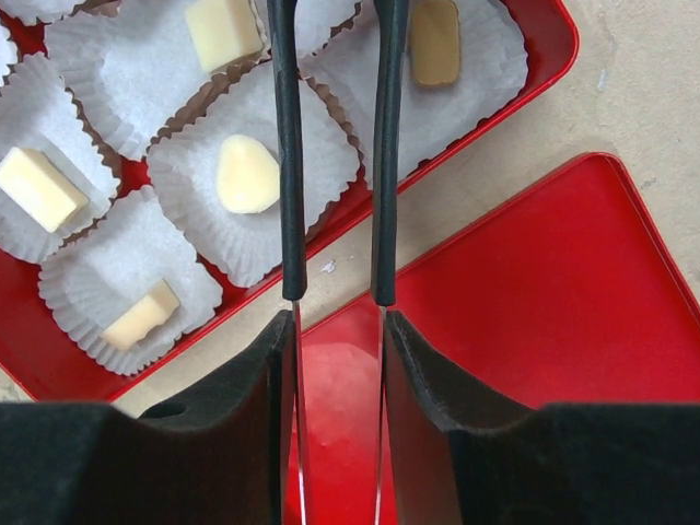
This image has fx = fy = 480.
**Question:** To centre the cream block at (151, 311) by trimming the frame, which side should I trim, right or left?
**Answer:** right

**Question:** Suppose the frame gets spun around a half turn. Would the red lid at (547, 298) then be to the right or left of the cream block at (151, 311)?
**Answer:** left

